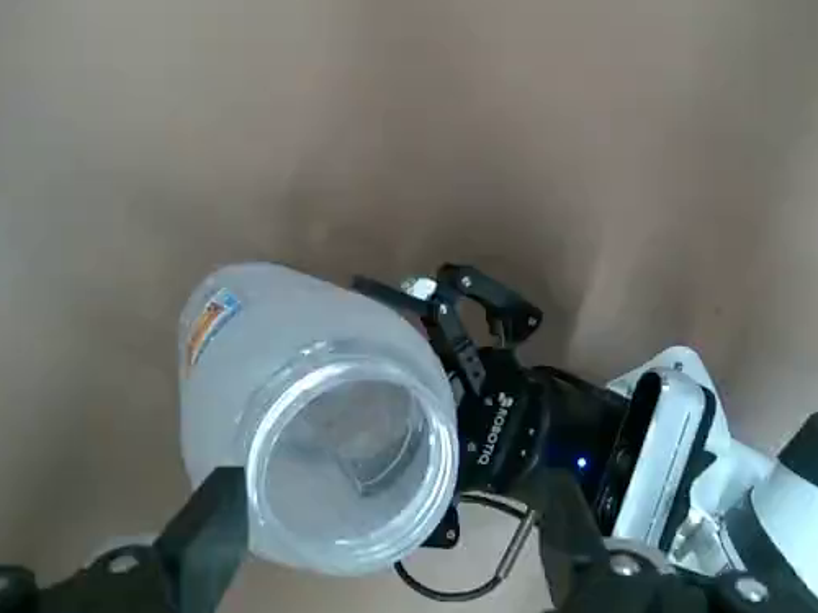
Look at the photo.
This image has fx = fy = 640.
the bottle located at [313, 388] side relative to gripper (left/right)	left
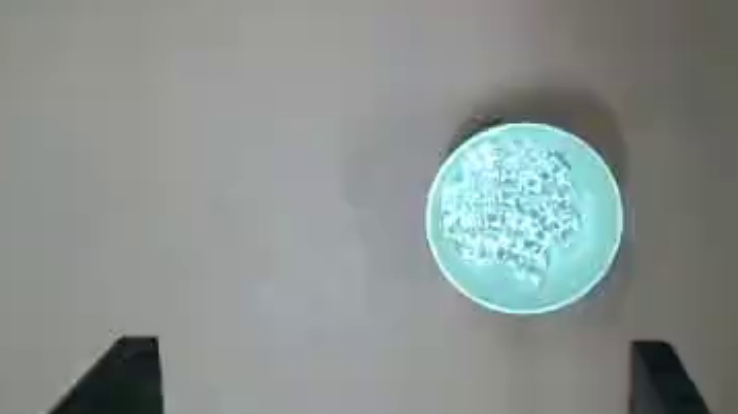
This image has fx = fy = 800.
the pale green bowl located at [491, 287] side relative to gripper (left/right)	right
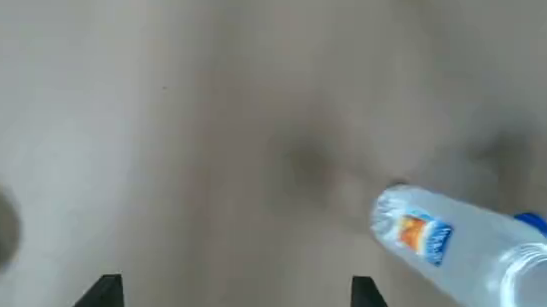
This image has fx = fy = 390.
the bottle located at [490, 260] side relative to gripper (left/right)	right
